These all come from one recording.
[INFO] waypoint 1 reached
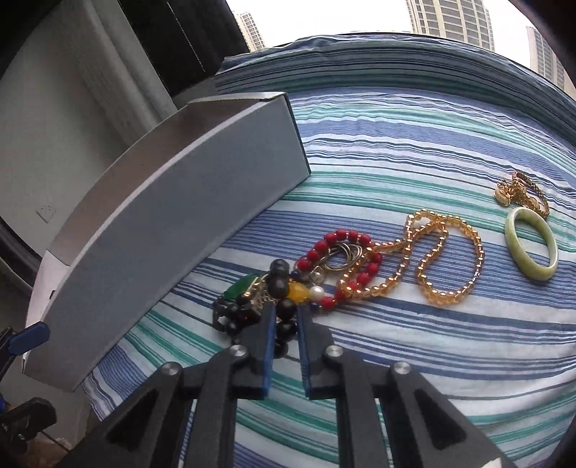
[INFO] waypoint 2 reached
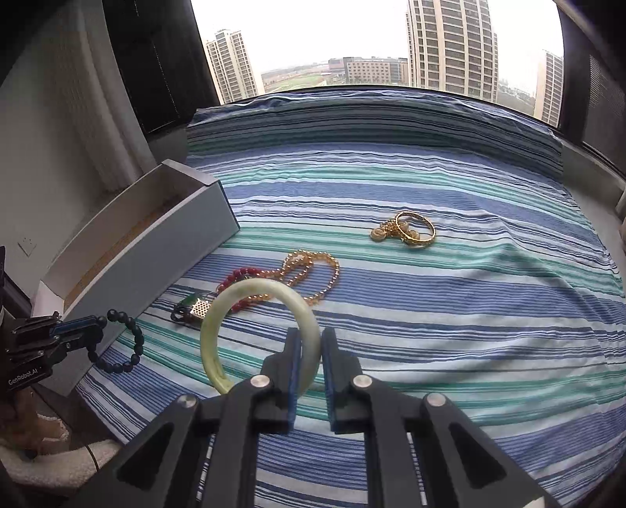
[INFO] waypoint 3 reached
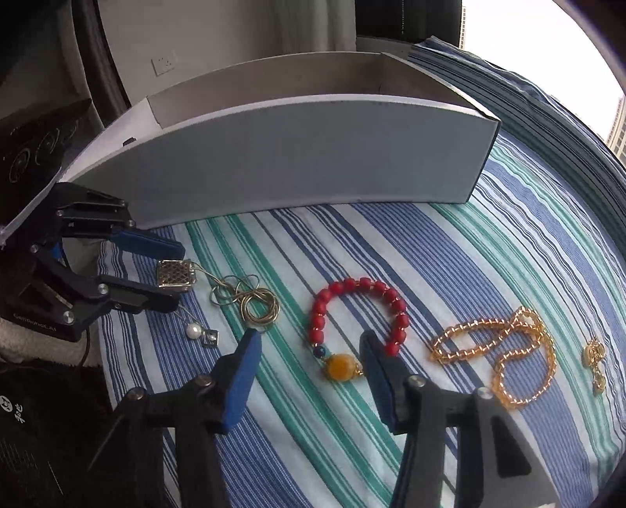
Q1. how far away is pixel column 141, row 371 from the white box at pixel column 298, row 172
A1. The white box at pixel column 298, row 172 and pixel column 141, row 371 are 8.0 inches apart.

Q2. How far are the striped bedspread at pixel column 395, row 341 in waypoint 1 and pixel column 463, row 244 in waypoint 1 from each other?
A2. Measured in 3D, the distance from the striped bedspread at pixel column 395, row 341 in waypoint 1 to pixel column 463, row 244 in waypoint 1 is 4.0 inches.

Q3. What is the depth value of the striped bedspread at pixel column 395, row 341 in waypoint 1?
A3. The distance between the camera and the striped bedspread at pixel column 395, row 341 in waypoint 1 comes out to 4.9 inches.

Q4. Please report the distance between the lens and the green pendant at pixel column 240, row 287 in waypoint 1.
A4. The distance from the camera to the green pendant at pixel column 240, row 287 in waypoint 1 is 7.0 inches.

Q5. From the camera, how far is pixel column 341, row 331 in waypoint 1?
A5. The distance from the camera to pixel column 341, row 331 in waypoint 1 is 5.6 inches.

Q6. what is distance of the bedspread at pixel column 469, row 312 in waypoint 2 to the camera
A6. The bedspread at pixel column 469, row 312 in waypoint 2 sits 9.4 inches from the camera.

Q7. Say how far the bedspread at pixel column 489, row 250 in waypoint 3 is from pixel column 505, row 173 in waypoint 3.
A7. Measured point to point, the bedspread at pixel column 489, row 250 in waypoint 3 and pixel column 505, row 173 in waypoint 3 are 6.9 inches apart.

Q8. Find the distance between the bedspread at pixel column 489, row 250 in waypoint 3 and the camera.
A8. The z-distance from the camera to the bedspread at pixel column 489, row 250 in waypoint 3 is 7.0 inches.

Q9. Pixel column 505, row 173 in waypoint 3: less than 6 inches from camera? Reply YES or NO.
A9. NO

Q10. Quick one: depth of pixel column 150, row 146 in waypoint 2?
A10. Pixel column 150, row 146 in waypoint 2 has a depth from the camera of 28.9 inches.

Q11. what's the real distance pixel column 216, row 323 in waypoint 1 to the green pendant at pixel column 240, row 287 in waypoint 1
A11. Measured in 3D, the distance from pixel column 216, row 323 in waypoint 1 to the green pendant at pixel column 240, row 287 in waypoint 1 is 1.4 inches.

